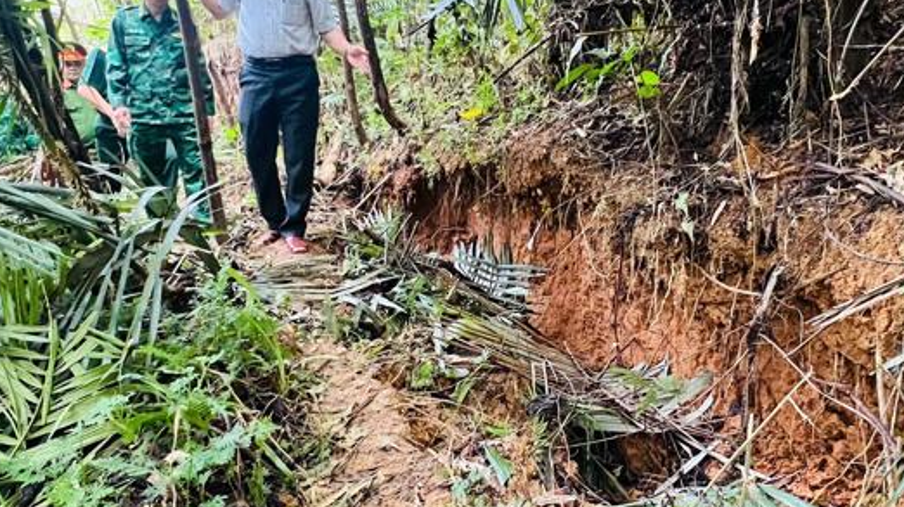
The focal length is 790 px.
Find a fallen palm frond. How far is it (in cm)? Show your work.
Location: (492, 331)
Edge pixels: (274, 269), (707, 431)
Size in pixels = √((707 − 274)² + (431 − 269)²) = 462 px
True size ≈ 192.2 cm
Depth = focal length × true size ÷ size in pixels = 790 × 192.2 ÷ 462 = 328.7 cm
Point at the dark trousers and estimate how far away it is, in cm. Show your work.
Location: (284, 128)
Edge pixels: (277, 59), (284, 234)
Size in pixels = √((284 − 277)² + (234 − 59)²) = 175 px
True size ≈ 86.1 cm
Depth = focal length × true size ÷ size in pixels = 790 × 86.1 ÷ 175 = 388.7 cm
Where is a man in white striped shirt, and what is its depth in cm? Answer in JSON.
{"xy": [277, 61], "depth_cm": 379.9}
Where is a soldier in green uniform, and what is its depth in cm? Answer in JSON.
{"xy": [156, 82], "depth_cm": 431.3}
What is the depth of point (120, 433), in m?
2.113
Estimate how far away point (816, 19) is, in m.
2.854
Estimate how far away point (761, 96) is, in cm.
306.3
